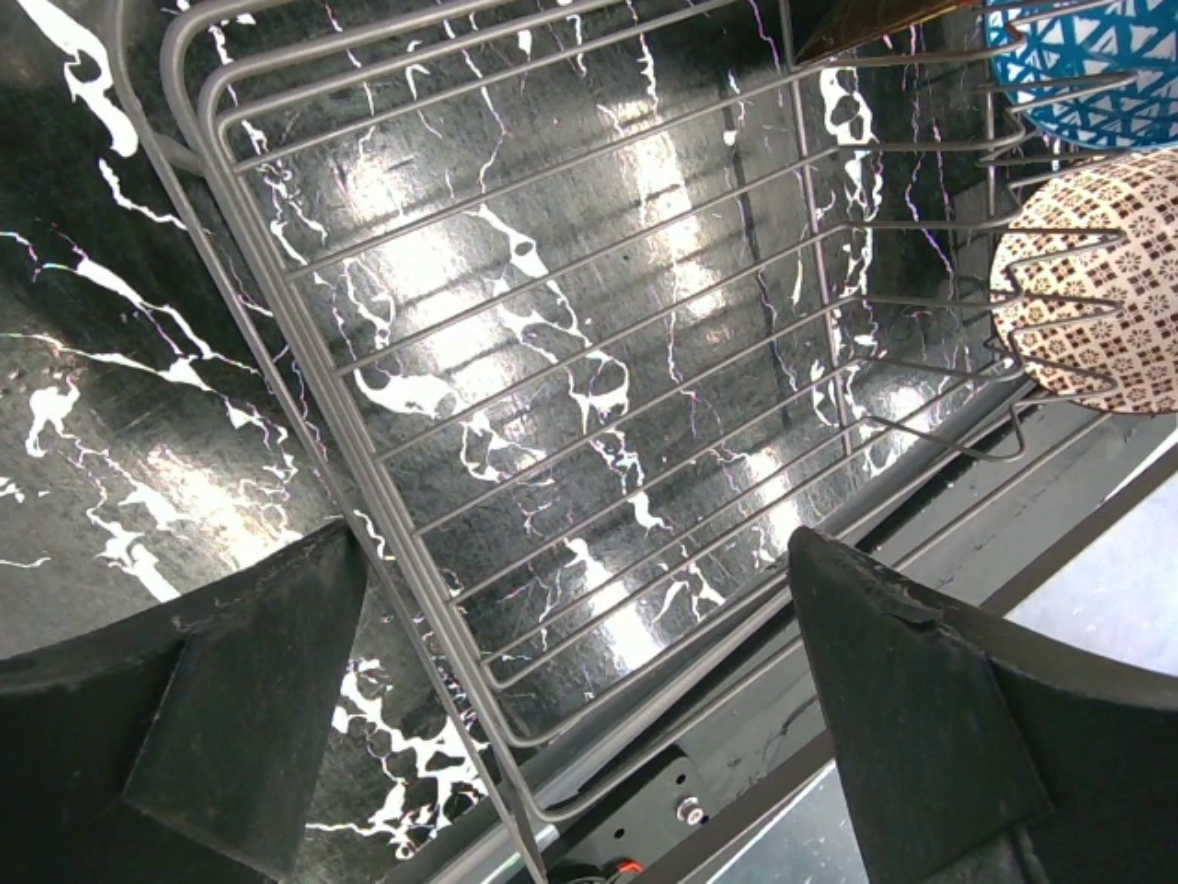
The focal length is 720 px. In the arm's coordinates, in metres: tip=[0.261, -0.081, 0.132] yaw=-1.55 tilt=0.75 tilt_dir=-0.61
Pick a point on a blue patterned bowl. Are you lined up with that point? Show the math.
Blue patterned bowl: pixel (1131, 35)
Spot straight below the gripper: (436, 429)
Error right in the image ≈ 0.287 m
Error up in the image ≈ 0.144 m
Image right, in the arm's axes = (cos(yaw), sin(yaw)) = (cos(-1.55), sin(-1.55)) = (0.021, -1.000)
Image up, in the arm's axes = (-sin(yaw), cos(yaw)) = (1.000, 0.021)
Move = error right × image right + error up × image up = 0.287 × (0.021, -1.000) + 0.144 × (1.000, 0.021) = (0.150, -0.284) m
New position = tip + move = (0.261, -0.081) + (0.150, -0.284) = (0.411, -0.365) m
Distance to move = √(0.150² + (-0.284)²) = 0.321 m
Lined up (within 0.02 m)? 0.321 ≥ 0.02, so no
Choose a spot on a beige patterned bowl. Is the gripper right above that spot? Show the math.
Beige patterned bowl: pixel (1127, 194)
Spot straight below the gripper: (436, 429)
Error right in the image ≈ 0.316 m
Error up in the image ≈ 0.084 m
Image right, in the arm's axes = (cos(yaw), sin(yaw)) = (cos(-1.55), sin(-1.55)) = (0.021, -1.000)
Image up, in the arm's axes = (-sin(yaw), cos(yaw)) = (1.000, 0.021)
Move = error right × image right + error up × image up = 0.316 × (0.021, -1.000) + 0.084 × (1.000, 0.021) = (0.091, -0.314) m
New position = tip + move = (0.261, -0.081) + (0.091, -0.314) = (0.352, -0.395) m
Distance to move = √(0.091² + (-0.314)²) = 0.327 m
Lined up (within 0.02 m)? 0.327 ≥ 0.02, so no
